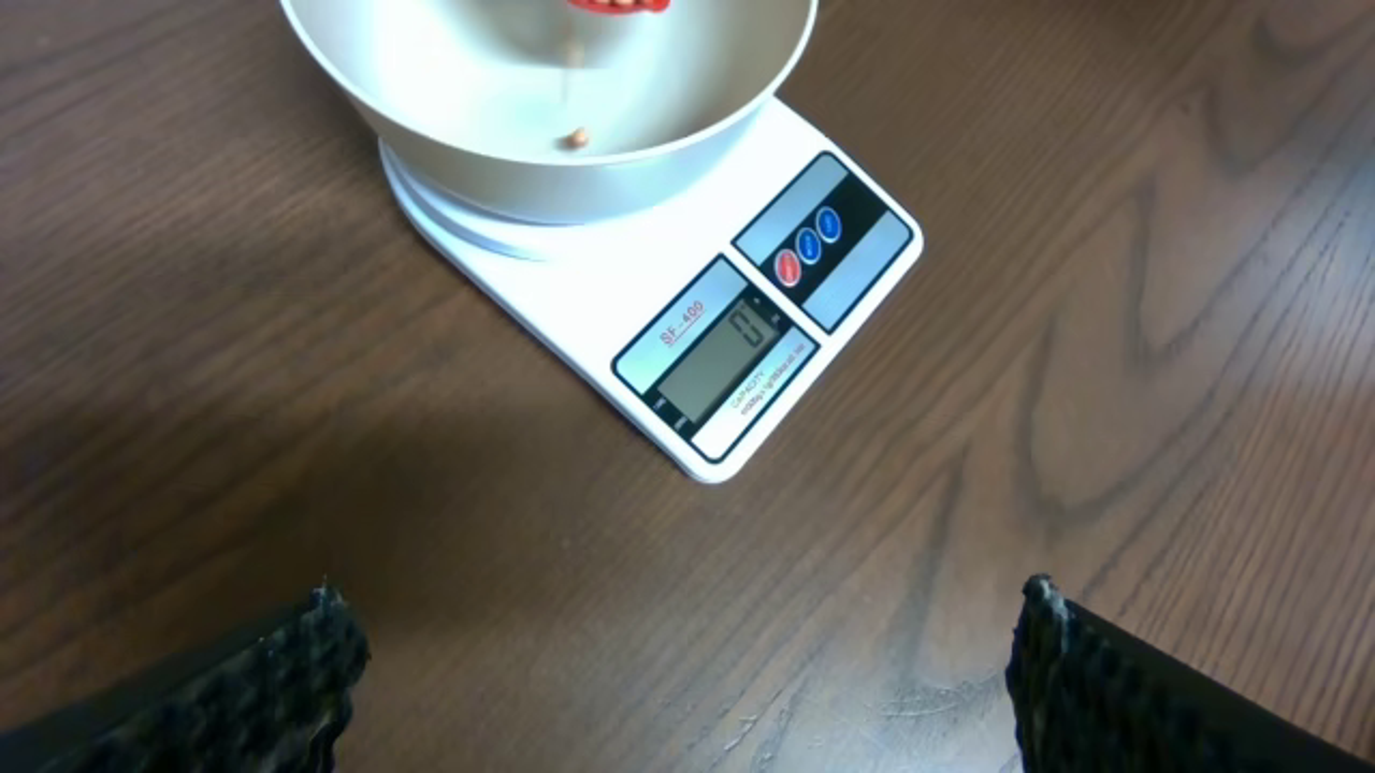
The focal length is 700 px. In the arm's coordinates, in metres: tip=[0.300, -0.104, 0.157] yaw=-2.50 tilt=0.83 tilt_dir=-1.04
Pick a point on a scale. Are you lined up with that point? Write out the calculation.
Scale: pixel (699, 299)
Going straight down, the gripper lands at: (634, 648)
Offset right in the image ~ 0.019 m
Offset up in the image ~ 0.128 m
Image right, in the arm's axes = (cos(yaw), sin(yaw)) = (cos(-2.50), sin(-2.50)) = (-0.801, -0.598)
Image up, in the arm's axes = (-sin(yaw), cos(yaw)) = (0.598, -0.801)
Move = offset right * image right + offset up * image up = 0.019 * (-0.801, -0.598) + 0.128 * (0.598, -0.801) = (0.061, -0.114) m
Target = tip + move = (0.300, -0.104) + (0.061, -0.114) = (0.361, -0.218) m
Length of the move = sqrt(0.061**2 + (-0.114)**2) = 0.129 m
Lined up (within 0.02 m)? 0.129 >= 0.02, so no
